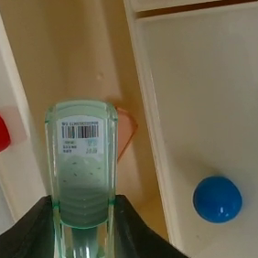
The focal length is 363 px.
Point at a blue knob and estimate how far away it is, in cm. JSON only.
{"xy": [217, 199], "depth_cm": 14.2}
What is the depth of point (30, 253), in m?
0.089
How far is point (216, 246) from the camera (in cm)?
16.8
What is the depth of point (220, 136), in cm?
13.7
